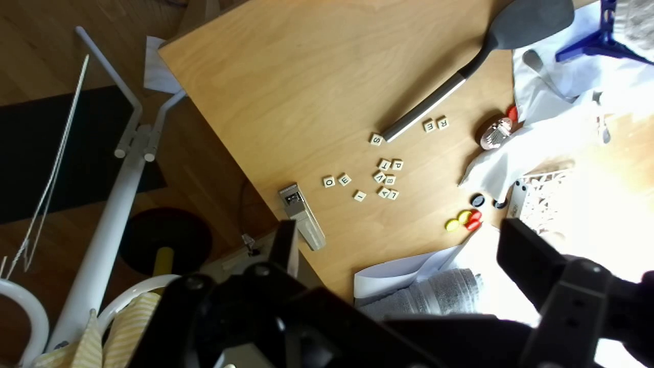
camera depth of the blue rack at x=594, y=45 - 61.1 centimetres
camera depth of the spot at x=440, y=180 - 71.7 centimetres
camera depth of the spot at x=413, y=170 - 68.6 centimetres
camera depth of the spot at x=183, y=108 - 118.1 centimetres
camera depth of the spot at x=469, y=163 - 71.3 centimetres
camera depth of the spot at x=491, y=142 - 67.9 centimetres
